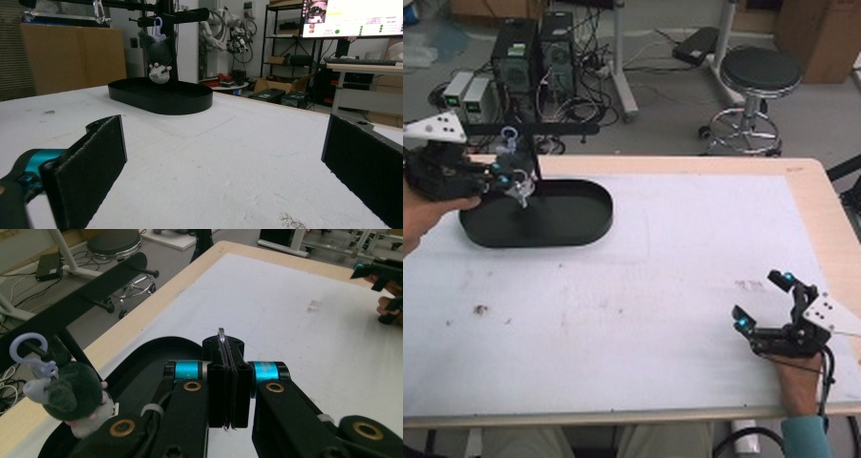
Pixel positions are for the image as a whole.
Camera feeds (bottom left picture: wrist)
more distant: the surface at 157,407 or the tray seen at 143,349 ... The tray seen at 143,349
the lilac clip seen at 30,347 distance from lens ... 164 mm
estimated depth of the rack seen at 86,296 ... 207 mm
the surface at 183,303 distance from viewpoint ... 488 mm
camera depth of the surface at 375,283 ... 395 mm
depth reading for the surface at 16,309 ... 1411 mm
